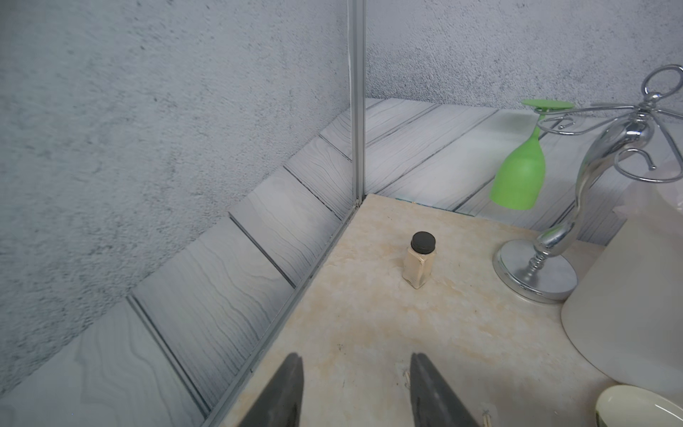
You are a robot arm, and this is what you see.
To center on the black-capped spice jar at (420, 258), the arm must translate right.
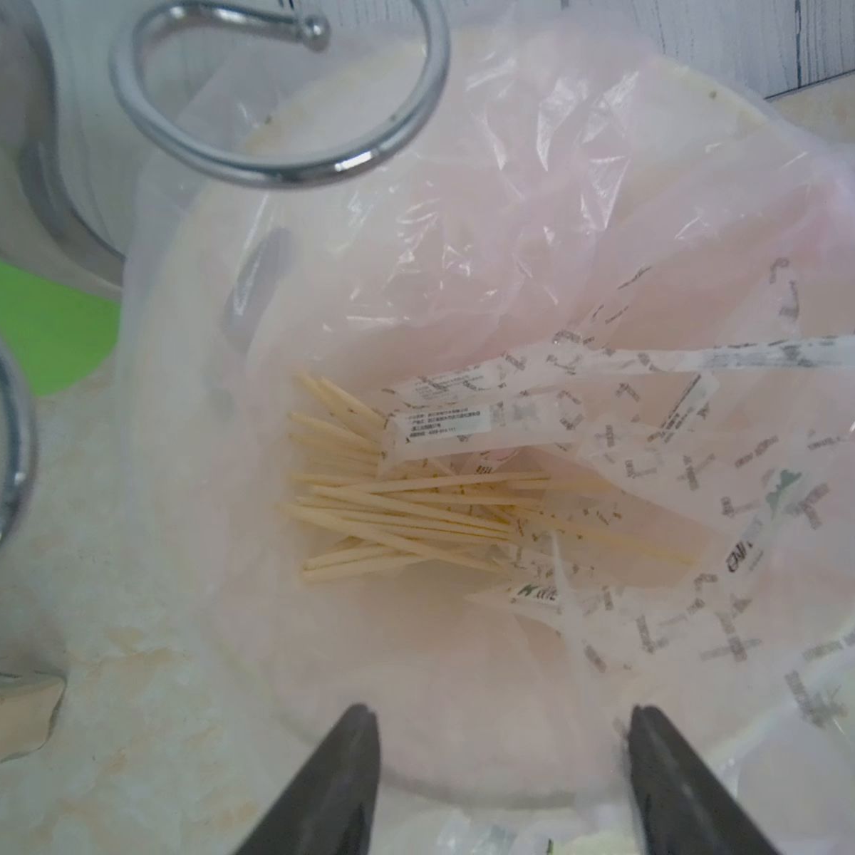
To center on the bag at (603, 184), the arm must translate right.
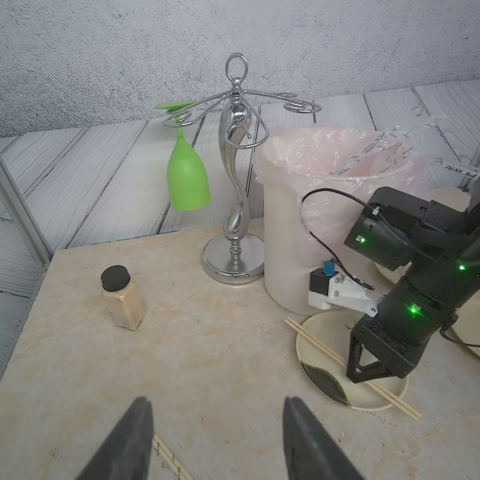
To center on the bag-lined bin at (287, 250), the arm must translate right.
